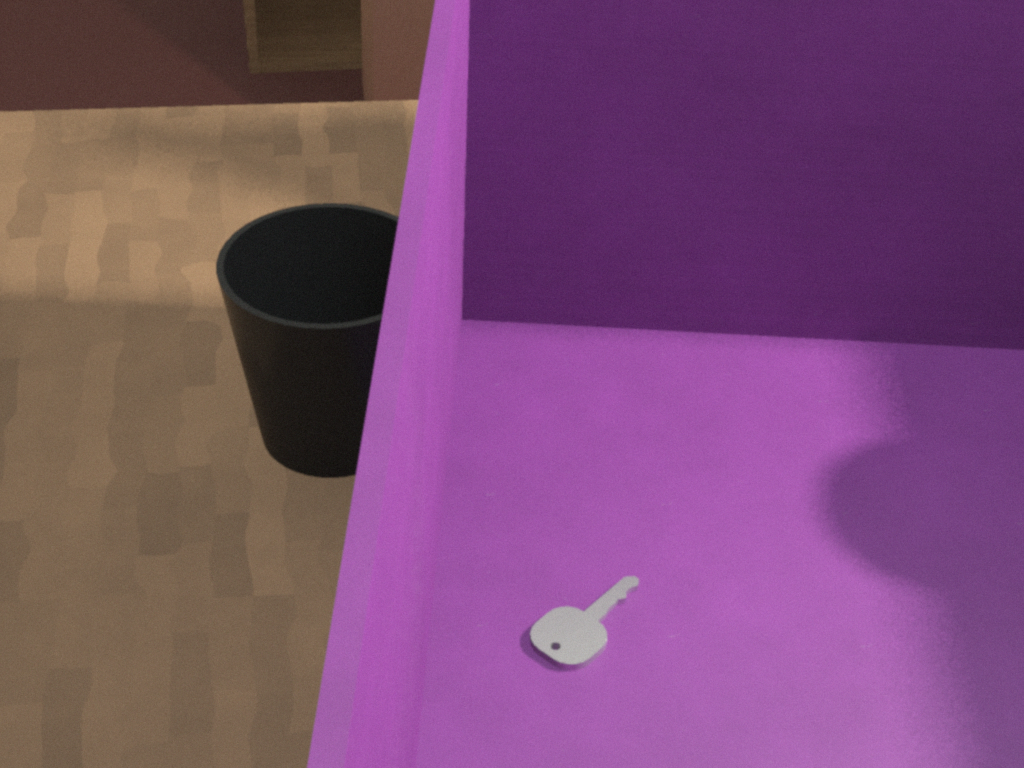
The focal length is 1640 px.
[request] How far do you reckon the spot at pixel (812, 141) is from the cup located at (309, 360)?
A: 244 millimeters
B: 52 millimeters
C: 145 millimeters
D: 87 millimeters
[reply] A
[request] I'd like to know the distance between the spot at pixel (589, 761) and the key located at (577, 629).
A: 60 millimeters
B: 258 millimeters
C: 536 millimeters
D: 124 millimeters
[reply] A
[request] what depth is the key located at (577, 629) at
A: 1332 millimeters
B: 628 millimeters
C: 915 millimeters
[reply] B
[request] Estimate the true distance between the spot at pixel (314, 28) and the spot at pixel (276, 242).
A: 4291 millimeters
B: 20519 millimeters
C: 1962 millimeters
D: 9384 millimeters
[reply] C
